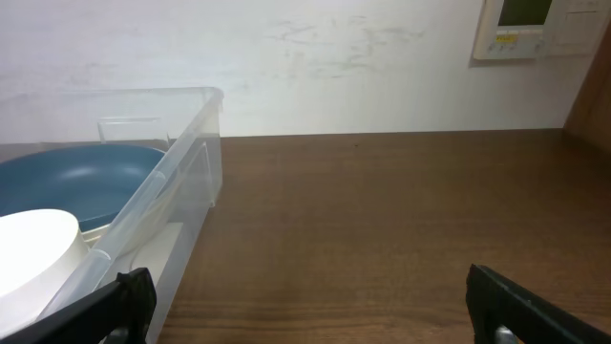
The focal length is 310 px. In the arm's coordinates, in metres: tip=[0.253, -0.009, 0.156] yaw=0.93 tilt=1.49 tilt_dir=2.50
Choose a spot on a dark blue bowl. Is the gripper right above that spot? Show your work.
Dark blue bowl: at (81, 180)
Where the gripper would land: below the image
Gap right in the image ≈ -0.297 m
Gap up in the image ≈ 0.281 m
Image right, in the arm's axes = (cos(yaw), sin(yaw)) = (cos(0.93), sin(0.93)) = (0.598, 0.802)
Image up, in the arm's axes = (-sin(yaw), cos(yaw)) = (-0.802, 0.598)
Move = gap right × image right + gap up × image up = -0.297 × (0.598, 0.802) + 0.281 × (-0.802, 0.598) = (-0.403, -0.070) m
New position = tip + move = (0.253, -0.009) + (-0.403, -0.070) = (-0.150, -0.079) m
Length of the move = √((-0.403)² + (-0.070)²) = 0.409 m
Lined up (within 0.02 m)? 0.409 ≥ 0.02, so no
